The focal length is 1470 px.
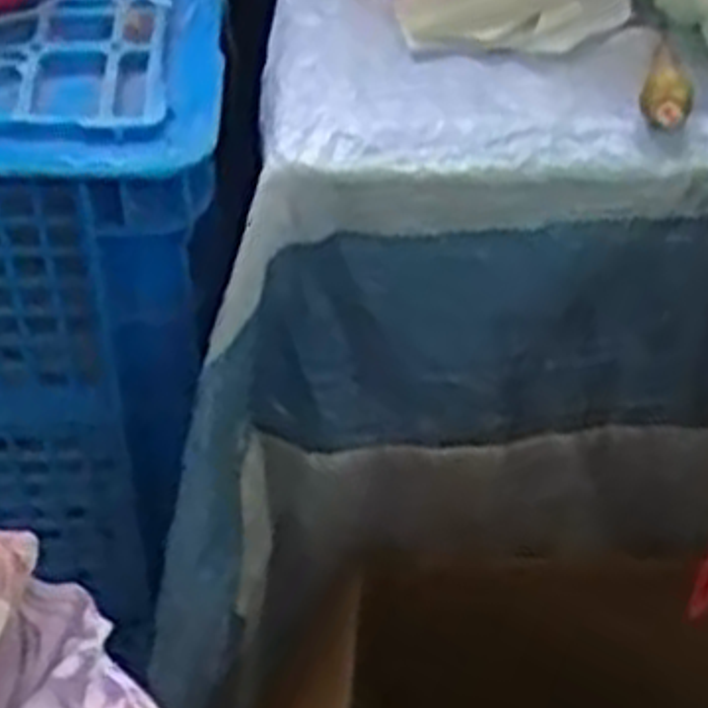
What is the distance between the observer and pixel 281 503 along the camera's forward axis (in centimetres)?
72.6

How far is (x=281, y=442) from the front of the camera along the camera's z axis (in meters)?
0.706

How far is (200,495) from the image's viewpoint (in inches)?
25.48

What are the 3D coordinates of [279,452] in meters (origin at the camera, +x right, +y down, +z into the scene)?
(-0.036, 0.048, 0.710)

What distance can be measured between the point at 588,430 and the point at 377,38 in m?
0.200

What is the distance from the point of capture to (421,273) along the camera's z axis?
2.015 feet

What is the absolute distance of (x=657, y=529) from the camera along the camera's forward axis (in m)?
0.732

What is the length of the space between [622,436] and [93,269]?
0.821ft

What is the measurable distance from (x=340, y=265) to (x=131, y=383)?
0.389ft

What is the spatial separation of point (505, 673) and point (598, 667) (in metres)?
0.063

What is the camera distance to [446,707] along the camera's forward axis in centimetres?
88.5

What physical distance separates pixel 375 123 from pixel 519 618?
0.350 metres

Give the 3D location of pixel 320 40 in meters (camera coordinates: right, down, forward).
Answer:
(-0.014, -0.137, 0.653)

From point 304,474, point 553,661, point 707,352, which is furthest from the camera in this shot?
point 553,661

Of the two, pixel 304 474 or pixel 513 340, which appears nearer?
pixel 513 340

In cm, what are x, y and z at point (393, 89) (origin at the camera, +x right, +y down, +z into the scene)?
(1.7, -10.9, 61.4)

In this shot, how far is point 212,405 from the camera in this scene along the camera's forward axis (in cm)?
63.1

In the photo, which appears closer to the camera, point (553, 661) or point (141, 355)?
point (141, 355)

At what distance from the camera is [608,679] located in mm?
821

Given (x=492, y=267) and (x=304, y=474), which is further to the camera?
(x=304, y=474)

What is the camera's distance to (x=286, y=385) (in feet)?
2.192

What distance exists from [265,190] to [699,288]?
18.8cm

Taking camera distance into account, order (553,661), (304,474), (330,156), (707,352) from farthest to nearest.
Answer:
(553,661) > (304,474) > (707,352) > (330,156)
